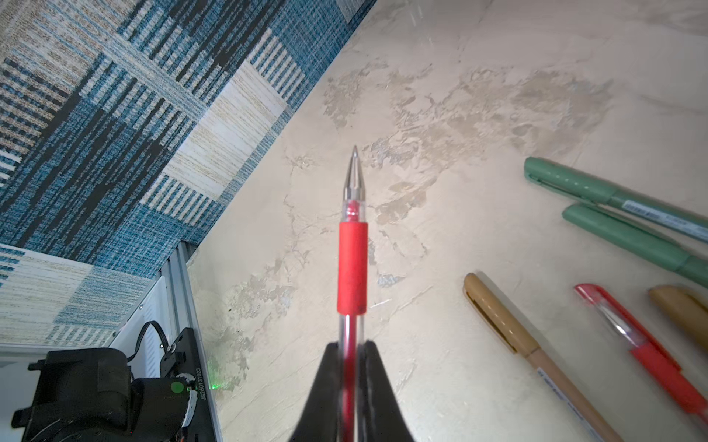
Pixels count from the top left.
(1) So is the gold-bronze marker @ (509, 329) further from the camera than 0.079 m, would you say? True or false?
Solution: True.
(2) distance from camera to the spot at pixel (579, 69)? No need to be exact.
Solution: Approximately 22 cm.
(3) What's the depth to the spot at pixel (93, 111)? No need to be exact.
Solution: Approximately 39 cm.
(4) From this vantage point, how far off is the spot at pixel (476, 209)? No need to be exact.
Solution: Approximately 22 cm.
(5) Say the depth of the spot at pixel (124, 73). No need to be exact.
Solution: Approximately 39 cm.
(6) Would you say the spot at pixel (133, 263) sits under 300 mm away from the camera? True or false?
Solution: False.
